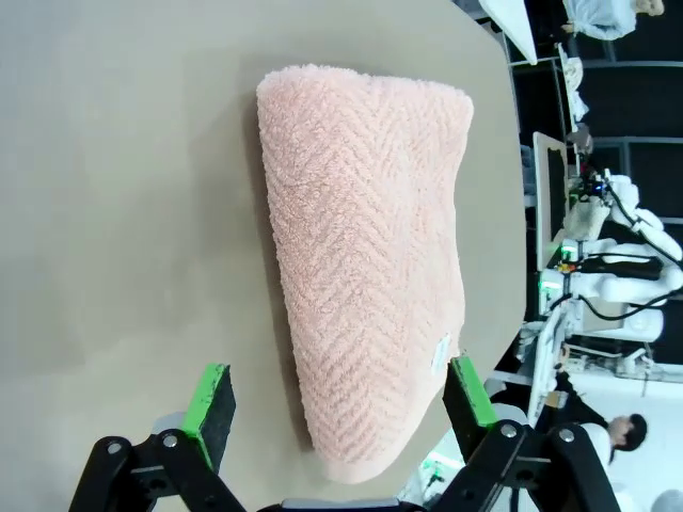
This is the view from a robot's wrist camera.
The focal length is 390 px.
Pixel 115,228 — depth? In mm, please.
Answer: 157
Pixel 331,178 is how far from the camera? In mm, please.
Answer: 191
I want to know how far pixel 604,397 is from the camera. In mm, please.
Answer: 3551
Pixel 584,486 — depth? In mm, please.
Answer: 70
